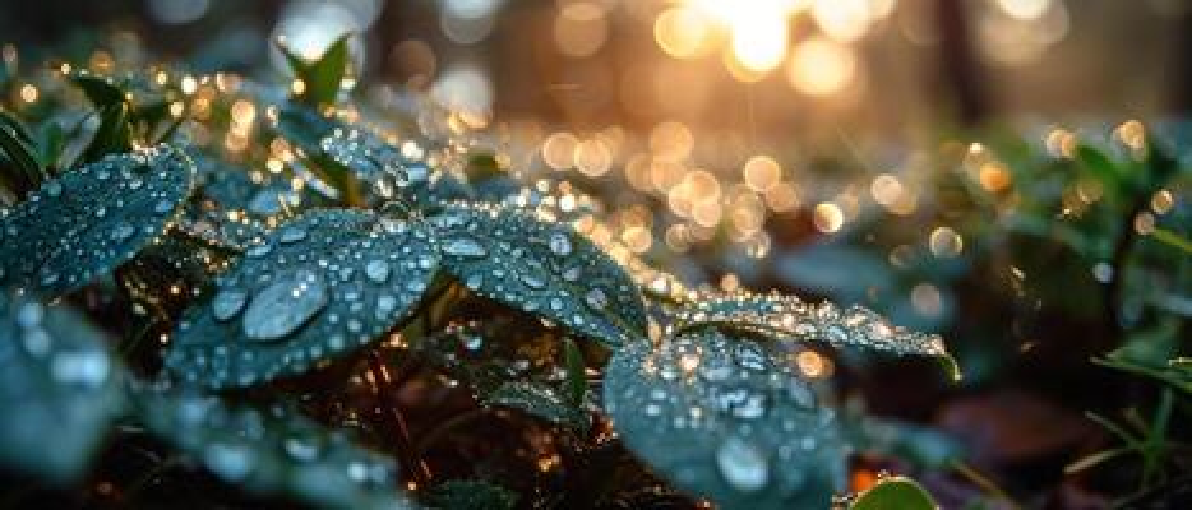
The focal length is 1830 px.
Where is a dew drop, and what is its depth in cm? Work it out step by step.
Location: (284, 307)
Edge pixels: (246, 332), (322, 281)
Size in pixels = √((322 - 246)² + (332 - 281)²) = 92 px
Physical size ≈ 1.2 cm
Depth = focal length · physical size / size in pixels = 1830 · 1.2 / 92 = 23.9 cm
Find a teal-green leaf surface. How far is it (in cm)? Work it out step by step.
Location: (305, 299)
Edge pixels: (167, 365), (430, 235)
Size in pixels = √((430 - 167)² + (365 - 235)²) = 293 px
Physical size ≈ 3.7 cm
Depth = focal length · physical size / size in pixels = 1830 · 3.7 / 293 = 23.1 cm
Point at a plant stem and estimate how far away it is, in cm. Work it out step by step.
Location: (396, 422)
Edge pixels: (368, 353), (422, 485)
Size in pixels = √((422 - 368)² + (485 - 353)²) = 143 px
Physical size ≈ 2.1 cm
Depth = focal length · physical size / size in pixels = 1830 · 2.1 / 143 = 26.9 cm
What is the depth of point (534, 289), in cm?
25.5
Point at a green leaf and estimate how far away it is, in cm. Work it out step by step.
Location: (812, 325)
Edge pixels: (682, 309), (953, 358)
Size in pixels = √((953 - 682)² + (358 - 309)²) = 275 px
Physical size ≈ 3.9 cm
Depth = focal length · physical size / size in pixels = 1830 · 3.9 / 275 = 26.0 cm
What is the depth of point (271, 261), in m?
0.242
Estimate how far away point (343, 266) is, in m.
0.240
